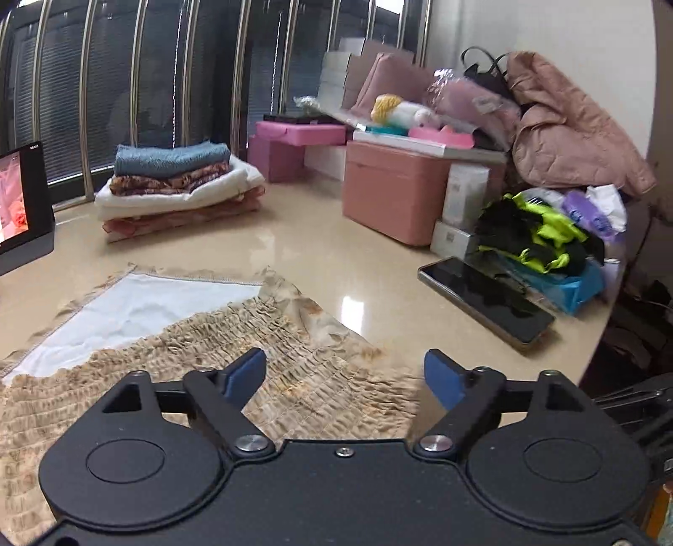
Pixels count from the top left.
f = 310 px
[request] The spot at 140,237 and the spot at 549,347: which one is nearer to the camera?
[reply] Out of the spot at 140,237 and the spot at 549,347, closest to the camera is the spot at 549,347.
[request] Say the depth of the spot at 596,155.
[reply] The camera is separated from the spot at 596,155 by 500 mm.
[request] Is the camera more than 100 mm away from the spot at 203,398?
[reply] No
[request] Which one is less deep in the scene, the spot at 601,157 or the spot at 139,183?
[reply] In the depth comparison of the spot at 601,157 and the spot at 139,183, the closer one is the spot at 139,183.
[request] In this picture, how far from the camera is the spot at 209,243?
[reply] The range from the camera to the spot at 209,243 is 394 mm.
